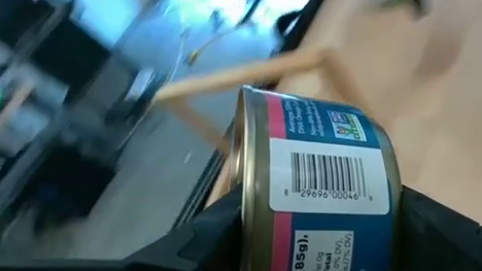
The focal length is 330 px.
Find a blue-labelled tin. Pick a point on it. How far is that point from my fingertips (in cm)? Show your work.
Where the fingertips would meet: pixel (312, 199), depth ≈ 11.0 cm
Blue-labelled tin: pixel (316, 209), depth ≈ 8.3 cm
Ahead = object depth - fingertip depth = 8.3 - 11.0 = -2.7 cm
Right of the fingertips ≈ -0.1 cm
Down from the fingertips ≈ -0.2 cm
Distance = sqrt(ahead^2 + right^2 + down^2) = sqrt((-2.7)^2 + (-0.1)^2 + (-0.2)^2) = 2.7 cm
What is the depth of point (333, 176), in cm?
8.7
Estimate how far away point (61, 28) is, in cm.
284.5
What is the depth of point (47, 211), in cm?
227.3
